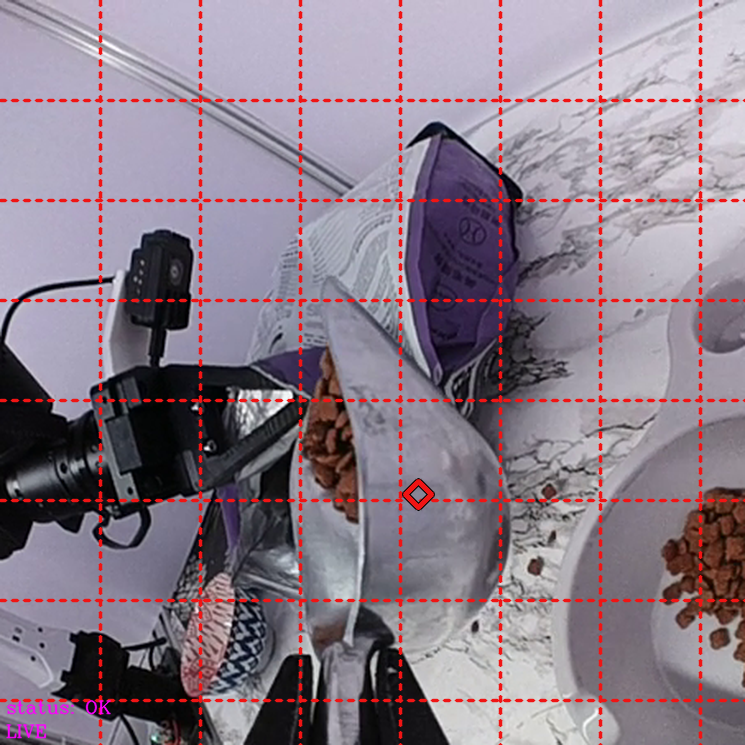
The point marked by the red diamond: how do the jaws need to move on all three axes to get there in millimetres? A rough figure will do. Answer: right by 12 millimeters, up by 34 millimeters and forward by 11 millimeters
